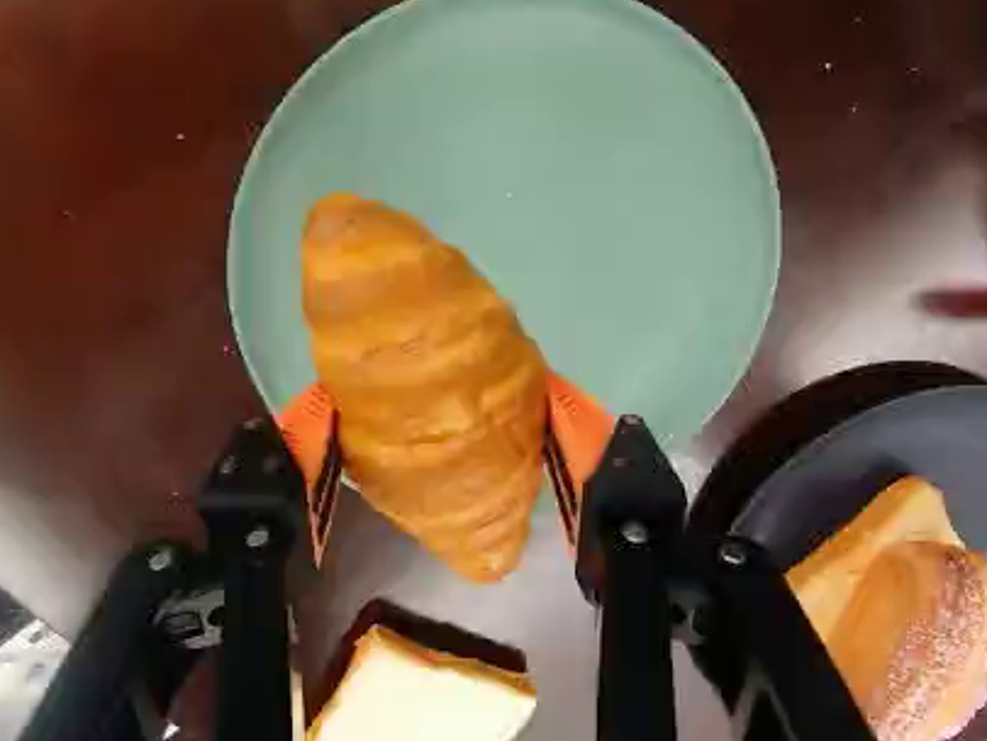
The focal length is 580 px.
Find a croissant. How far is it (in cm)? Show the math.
Pixel: (425, 381)
Edges: (336, 410), (537, 351)
Size in pixels = sqrt((537 - 336)^2 + (410 - 351)^2) = 209 px
Real size: about 5.9 cm
Depth = focal length * real size / size in pixels = 580 * 5.9 / 209 = 16.4 cm
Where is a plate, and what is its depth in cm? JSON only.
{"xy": [625, 193], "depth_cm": 27.5}
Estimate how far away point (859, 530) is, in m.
0.34
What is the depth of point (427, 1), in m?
0.23
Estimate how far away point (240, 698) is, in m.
0.09
